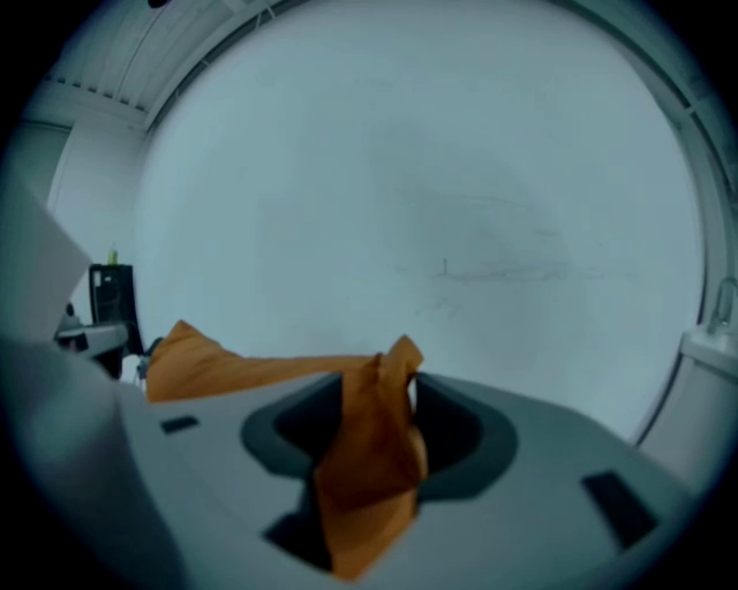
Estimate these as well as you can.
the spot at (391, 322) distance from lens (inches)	9
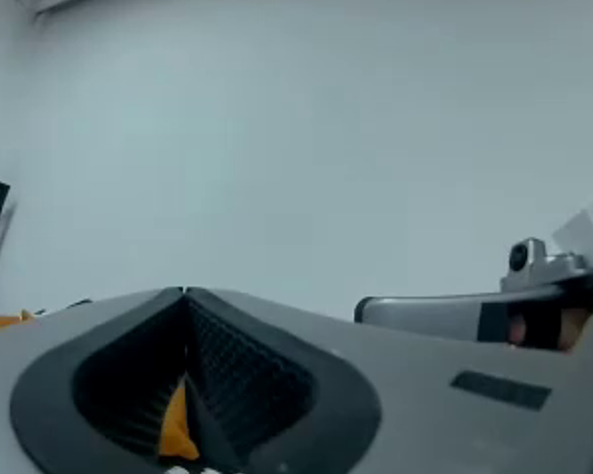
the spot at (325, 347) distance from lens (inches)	3
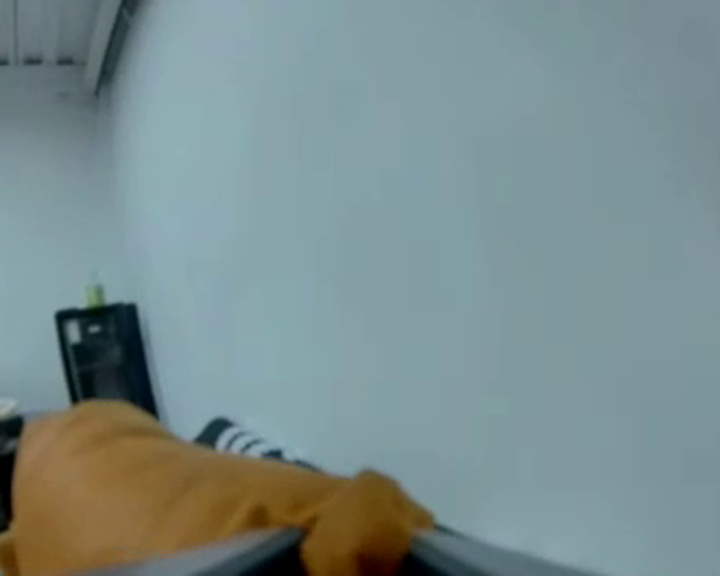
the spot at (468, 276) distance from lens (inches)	13
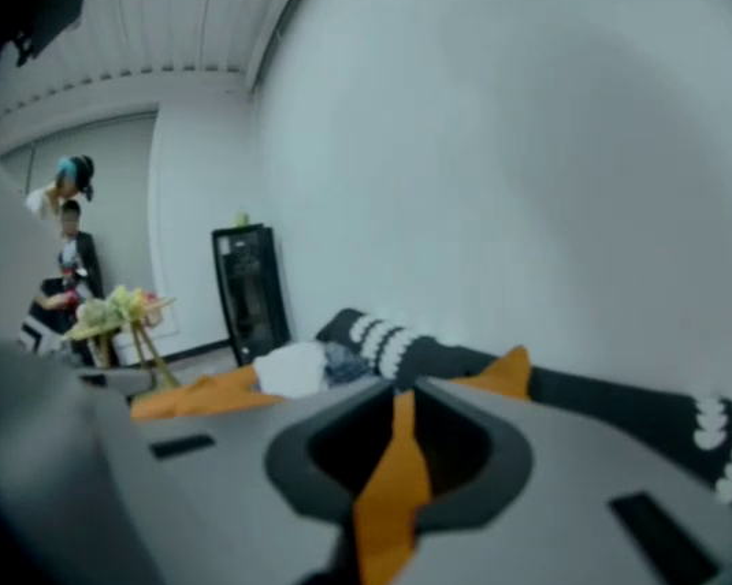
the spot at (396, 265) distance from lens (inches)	17
